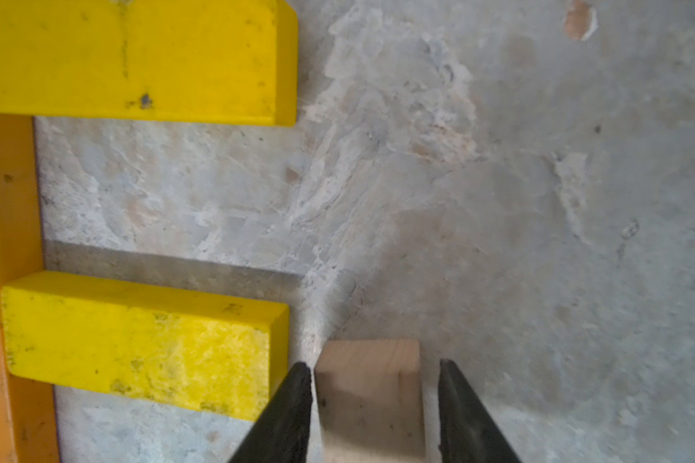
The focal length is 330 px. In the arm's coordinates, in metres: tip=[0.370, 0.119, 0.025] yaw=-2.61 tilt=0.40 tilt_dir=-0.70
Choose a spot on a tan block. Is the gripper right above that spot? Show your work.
Tan block: pixel (371, 395)
Spot straight below the gripper: (371, 376)
Error right in the image ≈ 0.001 m
Error up in the image ≈ 0.002 m
Image right, in the arm's axes = (cos(yaw), sin(yaw)) = (cos(-2.61), sin(-2.61)) = (-0.862, -0.507)
Image up, in the arm's axes = (-sin(yaw), cos(yaw)) = (0.507, -0.862)
Move = error right × image right + error up × image up = 0.001 × (-0.862, -0.507) + 0.002 × (0.507, -0.862) = (0.000, -0.002) m
Goal = tip + move = (0.370, 0.119) + (0.000, -0.002) = (0.370, 0.117) m
Distance to move = √(0.000² + (-0.002)²) = 0.002 m
Lined up (within 0.02 m)? 0.002 < 0.02, so yes
